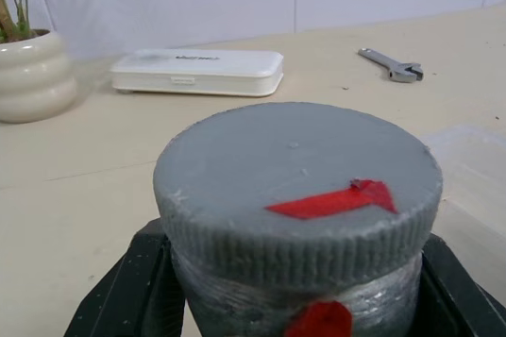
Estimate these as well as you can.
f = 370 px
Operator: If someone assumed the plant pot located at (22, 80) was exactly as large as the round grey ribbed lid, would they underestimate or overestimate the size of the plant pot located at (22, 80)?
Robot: underestimate
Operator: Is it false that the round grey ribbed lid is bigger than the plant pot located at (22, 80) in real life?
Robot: yes
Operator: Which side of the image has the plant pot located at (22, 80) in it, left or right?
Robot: left
